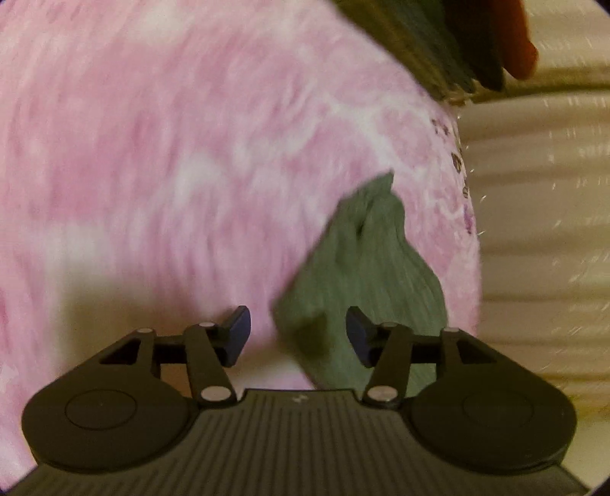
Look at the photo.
Depth to the grey-green cloth near (358, 274), please. Use a full sentence.

The camera sees the grey-green cloth near (358, 274) at a depth of 21.9 cm.

Work out whether the spot at pixel (169, 94) or the spot at pixel (401, 95) is the more distant one. Use a full sentence.

Measured from the camera, the farther of the spot at pixel (169, 94) and the spot at pixel (401, 95) is the spot at pixel (401, 95).

Give me the range from the camera to the pink fuzzy blanket near (172, 172). Use a full sentence.

The pink fuzzy blanket near (172, 172) lies at roughly 14.5 cm from the camera.

In three-dimensional space, how far apart are the pink fuzzy blanket near (172, 172) and the grey-green cloth near (358, 274)? Use a full sentence.

distance from the pink fuzzy blanket near (172, 172) to the grey-green cloth near (358, 274) is roughly 15.3 cm

Measure how far the spot at pixel (169, 94) and the spot at pixel (241, 220) are from each other. Use a full sentence.

The straight-line distance between the spot at pixel (169, 94) and the spot at pixel (241, 220) is 9.3 cm.

